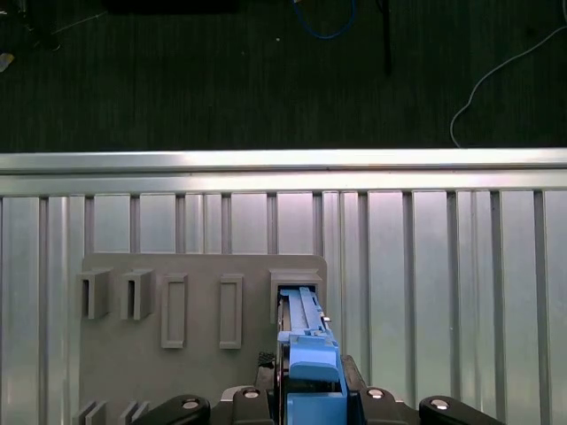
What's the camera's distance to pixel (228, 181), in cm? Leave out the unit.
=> 30.5
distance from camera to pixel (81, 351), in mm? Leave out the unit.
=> 293
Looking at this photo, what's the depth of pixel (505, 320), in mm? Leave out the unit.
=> 308
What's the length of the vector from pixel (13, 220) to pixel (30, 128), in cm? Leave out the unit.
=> 106.1
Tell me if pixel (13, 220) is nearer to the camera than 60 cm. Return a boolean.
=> true
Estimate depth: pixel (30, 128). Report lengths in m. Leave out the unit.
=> 1.130
